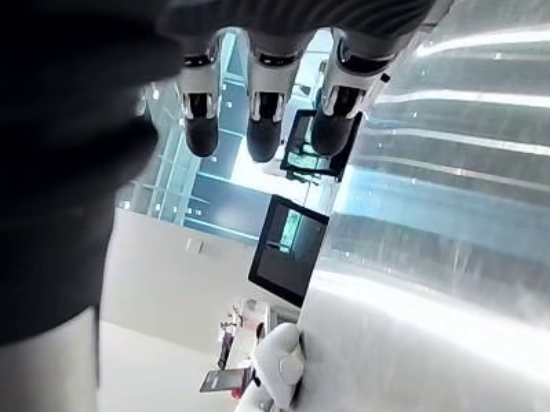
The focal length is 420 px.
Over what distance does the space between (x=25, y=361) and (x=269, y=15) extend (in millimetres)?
76

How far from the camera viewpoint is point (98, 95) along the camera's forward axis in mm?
50

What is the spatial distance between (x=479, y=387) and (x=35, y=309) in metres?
0.242

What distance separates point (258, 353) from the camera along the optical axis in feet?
1.874

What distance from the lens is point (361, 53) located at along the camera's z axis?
12.4cm

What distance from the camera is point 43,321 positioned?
2.25 inches

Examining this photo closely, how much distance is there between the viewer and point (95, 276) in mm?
63

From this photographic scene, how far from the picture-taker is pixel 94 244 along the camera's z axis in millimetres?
59

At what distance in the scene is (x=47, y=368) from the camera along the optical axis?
0.060 metres

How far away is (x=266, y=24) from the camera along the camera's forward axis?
0.087 metres

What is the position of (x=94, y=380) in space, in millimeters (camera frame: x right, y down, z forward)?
(-33, 32, 70)

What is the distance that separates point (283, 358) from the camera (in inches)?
21.70

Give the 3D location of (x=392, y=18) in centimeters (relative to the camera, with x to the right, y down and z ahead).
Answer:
(2.4, -3.9, 9.5)

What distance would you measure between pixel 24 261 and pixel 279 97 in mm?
134

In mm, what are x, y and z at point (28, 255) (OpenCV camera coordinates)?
(-33, 7, 52)

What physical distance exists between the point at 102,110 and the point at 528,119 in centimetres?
27.7

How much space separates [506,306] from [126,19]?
244 millimetres
